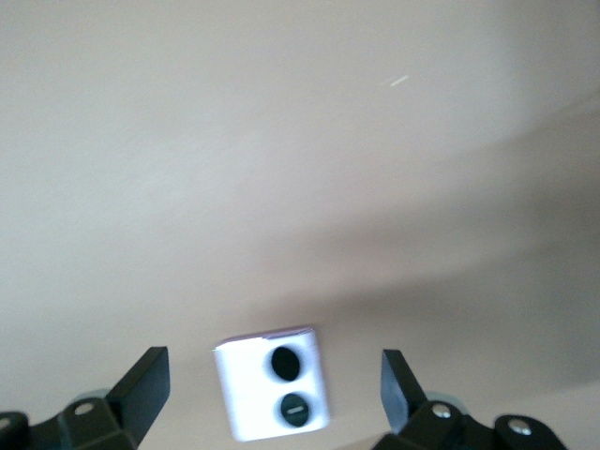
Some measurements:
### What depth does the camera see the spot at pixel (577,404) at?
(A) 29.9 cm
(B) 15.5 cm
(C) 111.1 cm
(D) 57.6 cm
(A)

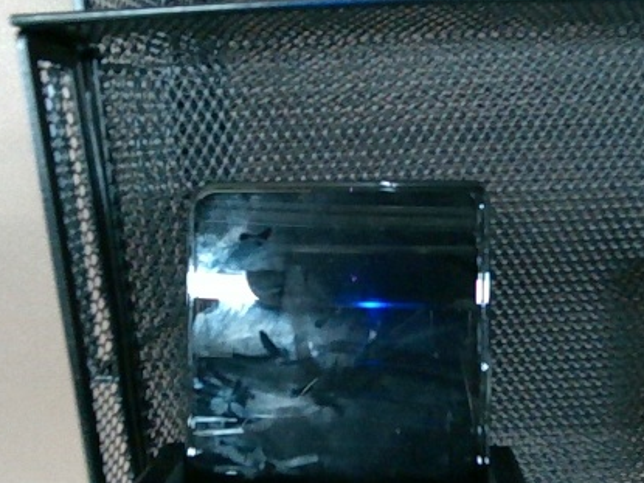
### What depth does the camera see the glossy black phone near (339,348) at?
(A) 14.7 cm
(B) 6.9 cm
(A)

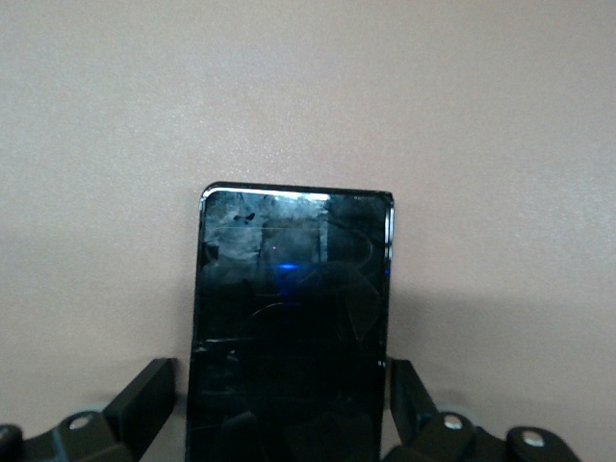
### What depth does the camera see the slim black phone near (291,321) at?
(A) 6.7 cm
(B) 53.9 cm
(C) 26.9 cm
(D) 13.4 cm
(D)

